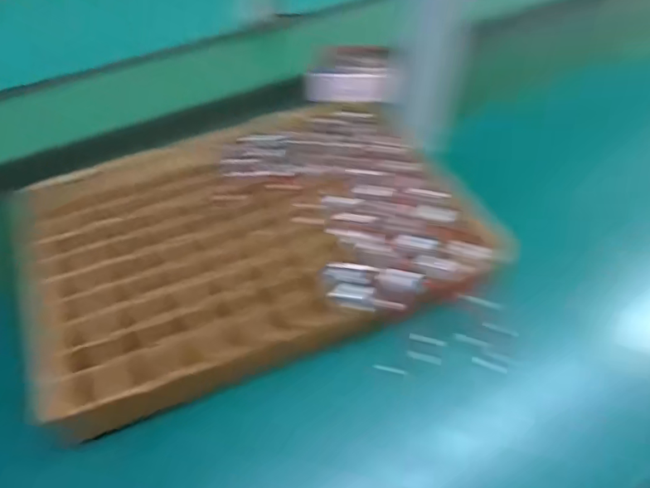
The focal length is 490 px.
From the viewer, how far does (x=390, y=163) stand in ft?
1.797

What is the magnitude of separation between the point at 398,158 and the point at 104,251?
0.325 meters

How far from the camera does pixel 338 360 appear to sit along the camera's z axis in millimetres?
426

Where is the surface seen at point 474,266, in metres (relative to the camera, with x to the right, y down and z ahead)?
(0.135, 0.021, 0.452)

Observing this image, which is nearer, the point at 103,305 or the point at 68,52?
the point at 103,305

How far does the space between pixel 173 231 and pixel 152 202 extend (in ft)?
0.191

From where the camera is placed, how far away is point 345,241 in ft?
1.549

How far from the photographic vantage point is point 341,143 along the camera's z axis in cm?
57.2

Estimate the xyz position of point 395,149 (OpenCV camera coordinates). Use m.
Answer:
(0.079, -0.107, 0.562)

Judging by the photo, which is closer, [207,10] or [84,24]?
[84,24]

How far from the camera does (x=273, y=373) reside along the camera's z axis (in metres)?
0.421

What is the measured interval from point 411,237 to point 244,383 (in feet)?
0.682

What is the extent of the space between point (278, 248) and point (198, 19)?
1.263 m

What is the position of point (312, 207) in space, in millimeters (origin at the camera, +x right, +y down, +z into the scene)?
(-12, -37, 503)

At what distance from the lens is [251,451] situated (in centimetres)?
41.2

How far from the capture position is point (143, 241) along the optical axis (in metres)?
0.461

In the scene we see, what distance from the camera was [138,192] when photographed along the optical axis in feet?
1.689

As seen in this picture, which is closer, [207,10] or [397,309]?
[397,309]

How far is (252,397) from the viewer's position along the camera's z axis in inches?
16.39

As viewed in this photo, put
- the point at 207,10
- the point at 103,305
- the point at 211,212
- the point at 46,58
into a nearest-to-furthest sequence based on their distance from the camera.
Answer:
1. the point at 103,305
2. the point at 211,212
3. the point at 46,58
4. the point at 207,10

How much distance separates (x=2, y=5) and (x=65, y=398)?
100.7cm

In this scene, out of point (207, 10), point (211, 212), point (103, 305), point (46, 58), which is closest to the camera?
point (103, 305)

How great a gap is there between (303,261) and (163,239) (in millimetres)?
137
